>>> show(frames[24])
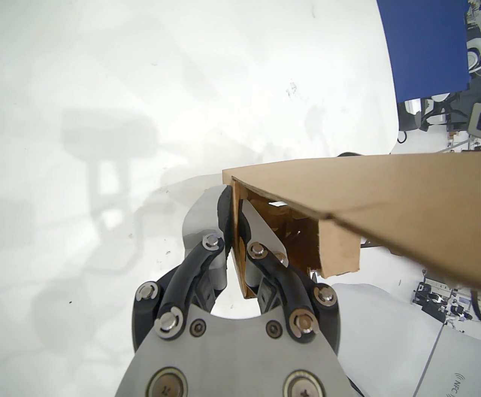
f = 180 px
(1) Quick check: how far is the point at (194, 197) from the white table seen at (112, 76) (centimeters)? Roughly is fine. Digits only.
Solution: 13
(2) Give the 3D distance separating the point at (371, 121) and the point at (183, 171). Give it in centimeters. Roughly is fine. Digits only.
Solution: 45
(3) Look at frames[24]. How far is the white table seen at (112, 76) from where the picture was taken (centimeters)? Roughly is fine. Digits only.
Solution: 14
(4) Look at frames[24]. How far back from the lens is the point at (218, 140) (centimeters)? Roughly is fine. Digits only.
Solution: 20
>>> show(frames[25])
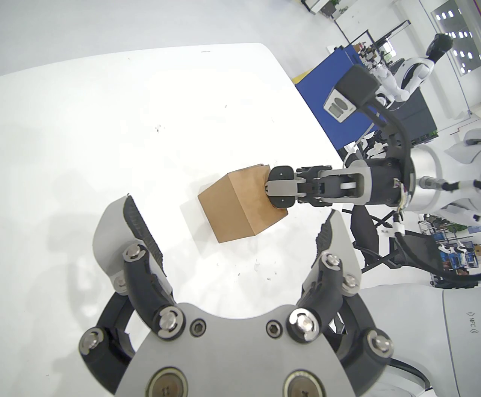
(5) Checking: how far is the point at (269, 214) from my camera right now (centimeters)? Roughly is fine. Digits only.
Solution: 23
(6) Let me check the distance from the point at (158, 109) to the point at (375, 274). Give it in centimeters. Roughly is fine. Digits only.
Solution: 316
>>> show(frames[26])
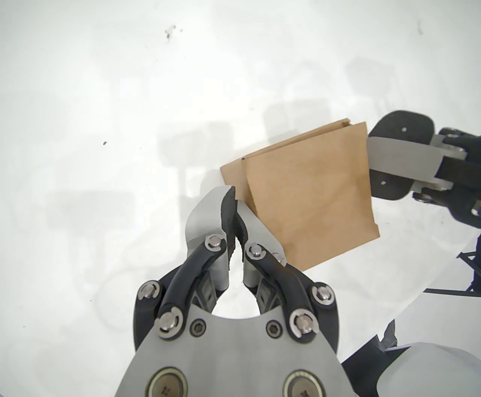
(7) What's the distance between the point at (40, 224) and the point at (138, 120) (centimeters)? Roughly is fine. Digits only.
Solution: 13
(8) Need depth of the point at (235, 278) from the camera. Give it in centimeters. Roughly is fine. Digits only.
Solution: 20
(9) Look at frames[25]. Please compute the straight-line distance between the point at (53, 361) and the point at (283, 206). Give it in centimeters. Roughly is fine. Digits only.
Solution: 27
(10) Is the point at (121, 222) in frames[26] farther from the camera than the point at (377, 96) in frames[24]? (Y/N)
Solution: N.
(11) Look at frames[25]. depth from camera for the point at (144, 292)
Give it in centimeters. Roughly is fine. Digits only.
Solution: 6
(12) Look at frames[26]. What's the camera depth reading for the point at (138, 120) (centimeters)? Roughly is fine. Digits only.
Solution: 15
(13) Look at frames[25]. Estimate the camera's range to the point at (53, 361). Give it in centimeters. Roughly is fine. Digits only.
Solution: 13
